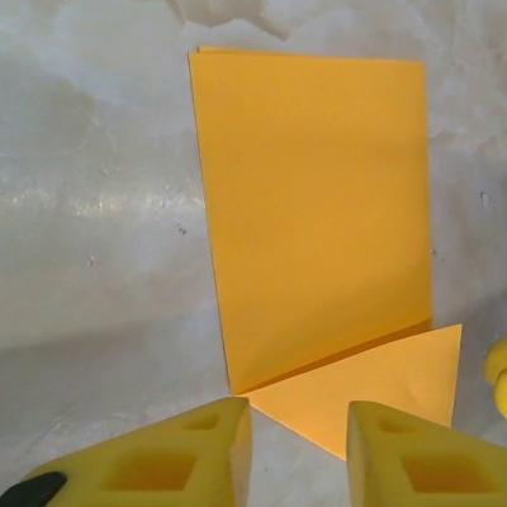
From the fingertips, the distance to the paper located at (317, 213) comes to 8.6 cm.
